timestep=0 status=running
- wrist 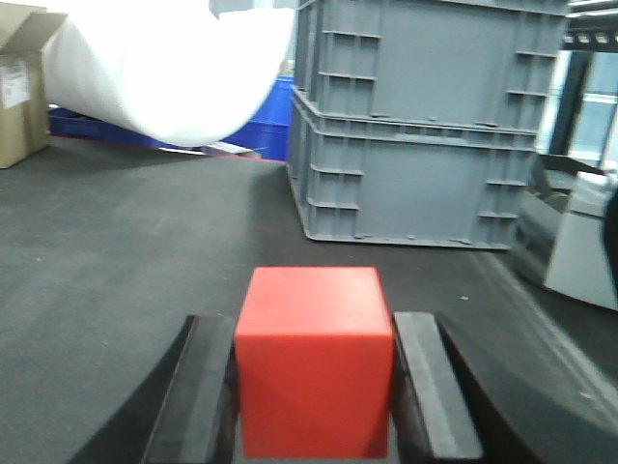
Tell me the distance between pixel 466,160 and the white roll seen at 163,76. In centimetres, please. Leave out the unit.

75.8

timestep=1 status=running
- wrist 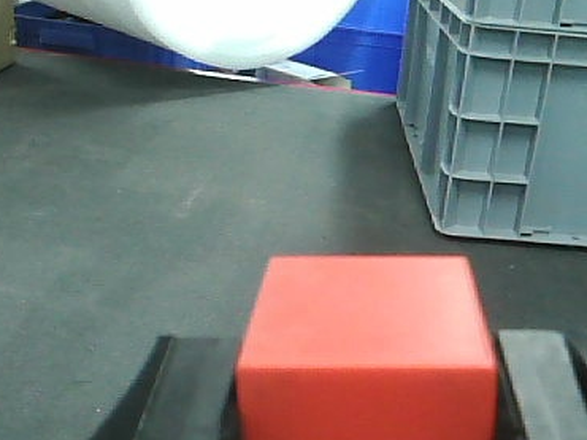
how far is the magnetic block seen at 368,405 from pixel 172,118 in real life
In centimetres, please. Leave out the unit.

109.3

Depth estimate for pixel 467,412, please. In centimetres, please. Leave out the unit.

9.5

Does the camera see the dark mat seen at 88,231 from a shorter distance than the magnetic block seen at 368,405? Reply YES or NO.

NO

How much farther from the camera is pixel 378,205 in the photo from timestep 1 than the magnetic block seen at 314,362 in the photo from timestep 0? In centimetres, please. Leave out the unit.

81.1

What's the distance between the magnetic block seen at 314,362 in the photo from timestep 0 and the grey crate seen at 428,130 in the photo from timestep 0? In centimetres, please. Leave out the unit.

76.7

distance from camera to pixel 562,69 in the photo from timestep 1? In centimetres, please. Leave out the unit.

75.2

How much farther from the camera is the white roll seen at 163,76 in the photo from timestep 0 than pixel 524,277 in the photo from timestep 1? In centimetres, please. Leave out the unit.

41.5

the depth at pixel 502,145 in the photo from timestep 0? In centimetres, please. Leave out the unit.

83.8

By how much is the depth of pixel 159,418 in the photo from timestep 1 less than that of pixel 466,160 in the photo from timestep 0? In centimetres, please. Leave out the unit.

75.4

